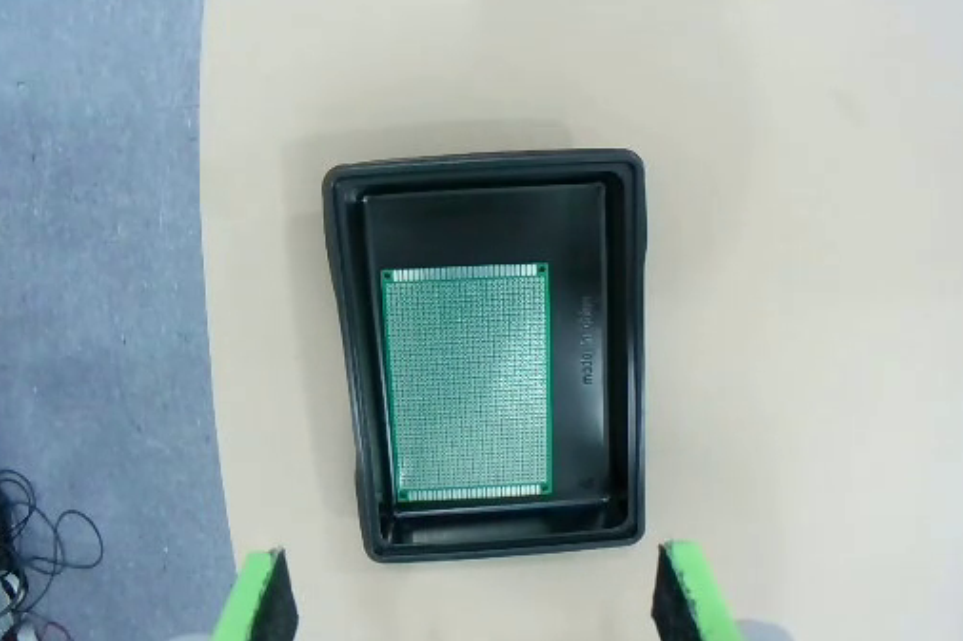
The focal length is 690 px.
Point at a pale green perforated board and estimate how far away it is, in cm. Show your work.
Pixel: (467, 330)
Opposite edges: (464, 266), (475, 498)
Apparent span = √((475 − 464)² + (498 − 266)²) = 232 px
Physical span ≈ 11.8 cm
Depth = focal length × physical span ÷ apparent span = 690 × 11.8 ÷ 232 = 35.1 cm
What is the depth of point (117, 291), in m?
1.170
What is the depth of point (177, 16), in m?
1.056
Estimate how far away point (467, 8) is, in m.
0.294
